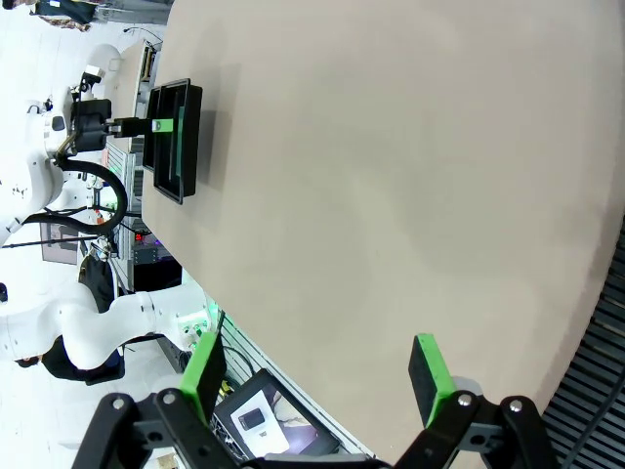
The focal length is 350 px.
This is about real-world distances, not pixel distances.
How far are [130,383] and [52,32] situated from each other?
3.015 meters

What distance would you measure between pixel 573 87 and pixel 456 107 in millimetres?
94

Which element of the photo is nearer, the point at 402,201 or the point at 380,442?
the point at 402,201

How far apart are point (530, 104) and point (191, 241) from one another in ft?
1.858

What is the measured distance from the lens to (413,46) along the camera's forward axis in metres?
0.257

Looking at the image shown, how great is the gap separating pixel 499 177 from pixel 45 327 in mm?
849

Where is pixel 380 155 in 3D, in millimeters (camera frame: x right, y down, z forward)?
(60, -76, 297)

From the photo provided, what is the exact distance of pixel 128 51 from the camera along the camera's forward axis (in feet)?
5.236

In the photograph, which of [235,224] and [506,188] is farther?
[235,224]

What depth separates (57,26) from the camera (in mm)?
1755

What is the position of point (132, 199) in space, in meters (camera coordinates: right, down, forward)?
(-0.957, -0.230, 1.691)

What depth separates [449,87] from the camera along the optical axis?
0.786 ft

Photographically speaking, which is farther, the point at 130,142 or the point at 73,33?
the point at 73,33

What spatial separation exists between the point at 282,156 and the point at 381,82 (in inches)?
6.07

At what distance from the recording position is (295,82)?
1.221ft

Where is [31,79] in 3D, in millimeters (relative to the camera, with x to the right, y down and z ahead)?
(-2115, -1233, 1809)

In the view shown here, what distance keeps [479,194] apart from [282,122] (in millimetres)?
249

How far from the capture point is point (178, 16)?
2.142 feet

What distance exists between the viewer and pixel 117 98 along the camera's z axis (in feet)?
5.693

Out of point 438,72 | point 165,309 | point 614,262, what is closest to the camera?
point 614,262

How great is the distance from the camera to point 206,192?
556 mm

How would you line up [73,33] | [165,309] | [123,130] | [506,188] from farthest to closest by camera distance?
[73,33], [165,309], [123,130], [506,188]

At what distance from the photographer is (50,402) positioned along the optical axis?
1.814 meters
